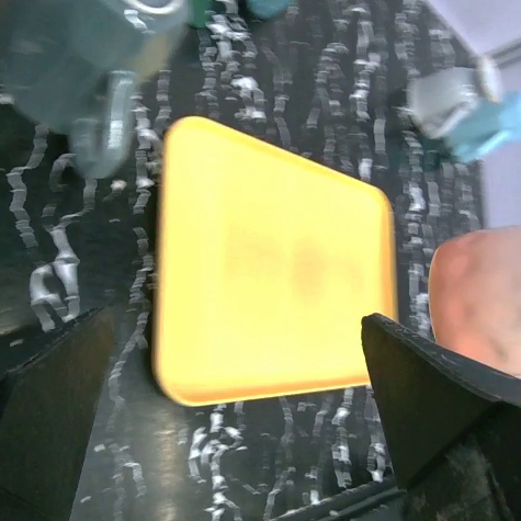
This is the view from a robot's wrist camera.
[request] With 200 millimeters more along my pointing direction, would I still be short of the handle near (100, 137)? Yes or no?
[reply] no
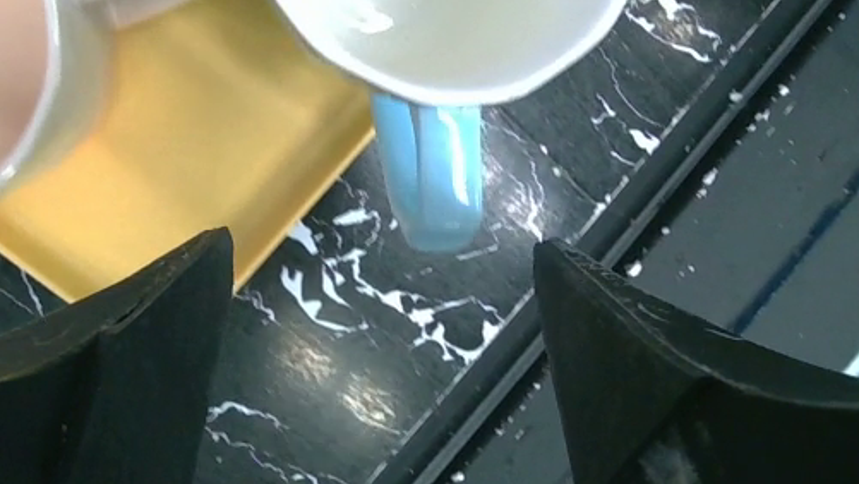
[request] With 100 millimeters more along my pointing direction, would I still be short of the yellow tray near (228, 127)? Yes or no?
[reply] no
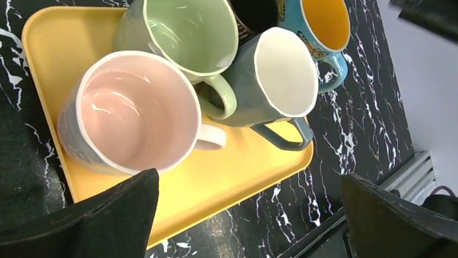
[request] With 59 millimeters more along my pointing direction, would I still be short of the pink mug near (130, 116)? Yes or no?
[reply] yes
